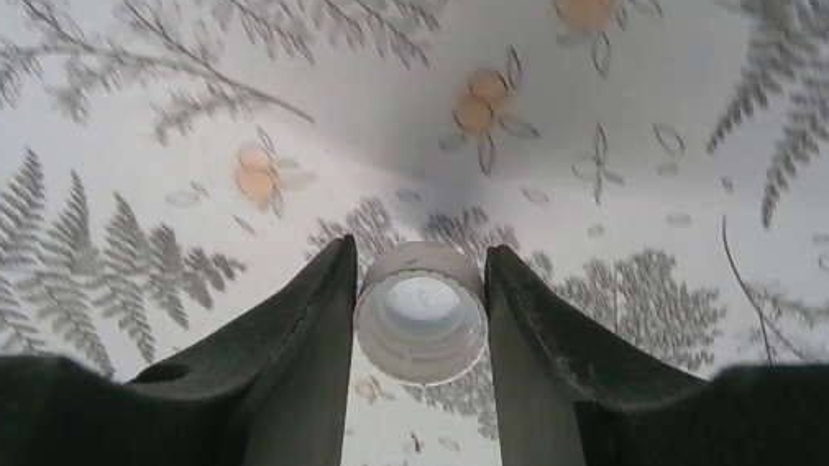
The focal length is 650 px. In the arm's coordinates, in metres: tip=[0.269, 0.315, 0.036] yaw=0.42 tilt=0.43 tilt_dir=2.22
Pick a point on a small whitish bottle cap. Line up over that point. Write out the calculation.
Small whitish bottle cap: pixel (422, 310)
Going straight down, the gripper lands at: (420, 255)
Error right in the image ≈ 0.002 m
Error up in the image ≈ -0.006 m
Image right, in the arm's axes = (cos(yaw), sin(yaw)) = (cos(0.42), sin(0.42)) = (0.913, 0.408)
Image up, in the arm's axes = (-sin(yaw), cos(yaw)) = (-0.408, 0.913)
Move = error right · image right + error up · image up = 0.002 · (0.913, 0.408) + (-0.006) · (-0.408, 0.913) = (0.004, -0.005) m
Goal = tip + move = (0.269, 0.315) + (0.004, -0.005) = (0.273, 0.310) m
Length of the move = √(0.004² + (-0.005)²) = 0.006 m
Lined up before the move (within 0.02 m)? 0.006 < 0.02, so yes
